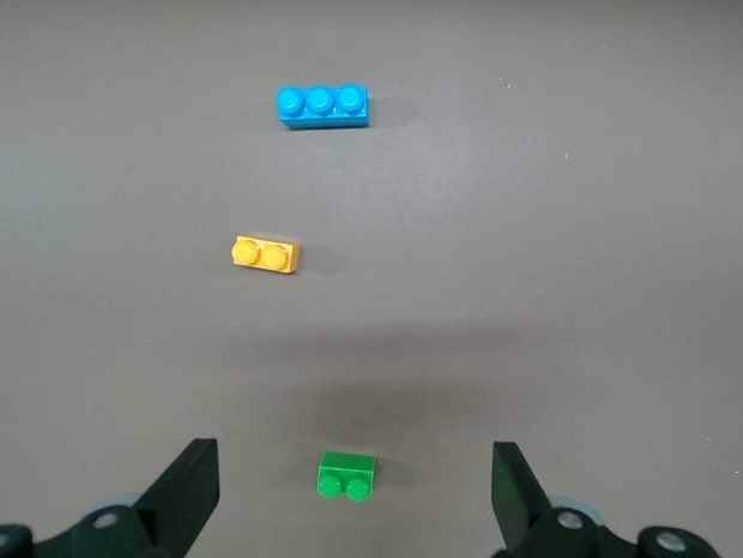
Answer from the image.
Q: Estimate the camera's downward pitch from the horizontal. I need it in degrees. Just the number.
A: 84
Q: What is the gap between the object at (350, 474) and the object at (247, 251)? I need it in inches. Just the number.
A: 8.6
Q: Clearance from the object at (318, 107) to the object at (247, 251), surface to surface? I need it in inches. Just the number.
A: 4.9
